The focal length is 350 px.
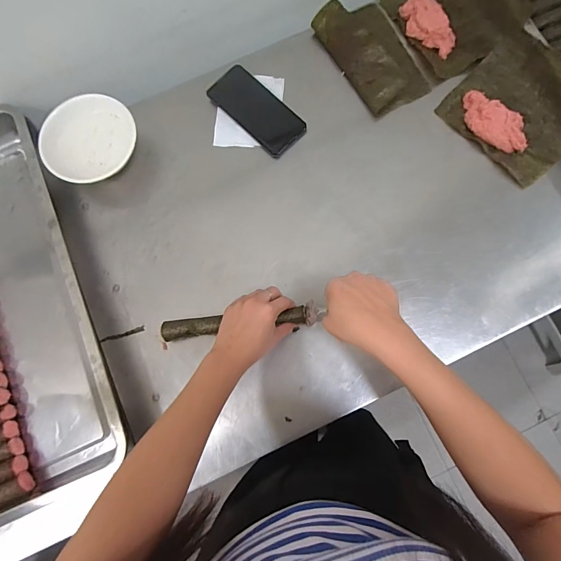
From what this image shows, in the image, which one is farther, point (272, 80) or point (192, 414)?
point (272, 80)

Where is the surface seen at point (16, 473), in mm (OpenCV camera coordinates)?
(-349, 259, 501)

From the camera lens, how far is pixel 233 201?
1.885 ft

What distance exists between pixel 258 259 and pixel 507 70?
0.50m

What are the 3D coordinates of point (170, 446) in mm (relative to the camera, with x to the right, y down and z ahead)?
(-103, 158, 341)

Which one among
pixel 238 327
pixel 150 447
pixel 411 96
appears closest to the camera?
pixel 150 447

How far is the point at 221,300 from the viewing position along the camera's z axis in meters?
0.54

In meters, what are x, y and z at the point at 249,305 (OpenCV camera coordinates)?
(-0.036, 0.031, 0.445)

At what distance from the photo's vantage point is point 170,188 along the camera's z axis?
58.9cm

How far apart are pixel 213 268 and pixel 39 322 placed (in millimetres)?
276

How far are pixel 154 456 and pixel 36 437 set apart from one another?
1.027ft

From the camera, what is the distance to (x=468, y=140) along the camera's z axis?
53.1 centimetres

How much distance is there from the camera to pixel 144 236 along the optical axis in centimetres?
57.4

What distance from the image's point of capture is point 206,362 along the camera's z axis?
1.349ft

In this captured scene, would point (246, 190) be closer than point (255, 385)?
No

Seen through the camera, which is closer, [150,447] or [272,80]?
[150,447]

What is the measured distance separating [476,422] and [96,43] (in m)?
0.74

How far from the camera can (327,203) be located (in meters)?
0.55

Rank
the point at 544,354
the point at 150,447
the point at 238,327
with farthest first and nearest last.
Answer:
1. the point at 544,354
2. the point at 238,327
3. the point at 150,447

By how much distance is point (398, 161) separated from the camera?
539 mm

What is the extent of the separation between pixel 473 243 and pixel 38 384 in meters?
0.68

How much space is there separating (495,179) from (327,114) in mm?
285

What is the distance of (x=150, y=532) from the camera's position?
0.960ft
